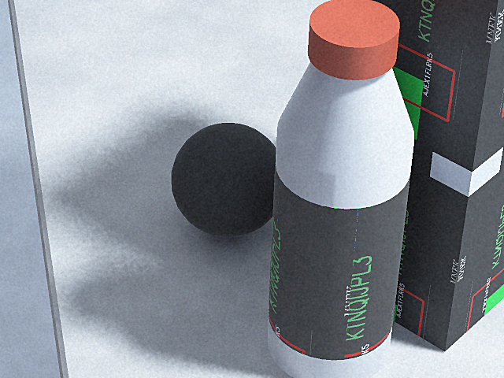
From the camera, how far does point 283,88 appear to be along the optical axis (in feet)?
2.415

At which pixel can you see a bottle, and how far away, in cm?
[340,198], 52.7 cm

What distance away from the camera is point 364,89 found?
0.511m

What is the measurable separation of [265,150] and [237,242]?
0.045m

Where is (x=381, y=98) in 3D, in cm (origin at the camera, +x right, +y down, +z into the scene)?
(4.3, -3.0, 51.5)

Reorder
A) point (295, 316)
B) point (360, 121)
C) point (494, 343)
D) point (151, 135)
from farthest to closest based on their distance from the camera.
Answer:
point (151, 135), point (494, 343), point (295, 316), point (360, 121)

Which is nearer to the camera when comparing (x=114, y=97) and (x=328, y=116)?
(x=328, y=116)

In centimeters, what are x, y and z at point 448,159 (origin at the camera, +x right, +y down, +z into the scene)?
(7.0, -1.1, 54.9)

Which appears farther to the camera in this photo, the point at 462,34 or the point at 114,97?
the point at 114,97

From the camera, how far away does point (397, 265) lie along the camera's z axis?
56.7 centimetres

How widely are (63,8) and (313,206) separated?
29.5 centimetres

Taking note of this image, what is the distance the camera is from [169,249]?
64.6cm

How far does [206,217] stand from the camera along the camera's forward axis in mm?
628

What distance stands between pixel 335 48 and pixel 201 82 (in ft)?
0.799

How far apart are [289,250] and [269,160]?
8.3 cm

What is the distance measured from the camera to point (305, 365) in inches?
22.96

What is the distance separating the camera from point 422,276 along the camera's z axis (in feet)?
1.936

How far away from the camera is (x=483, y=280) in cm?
60.0
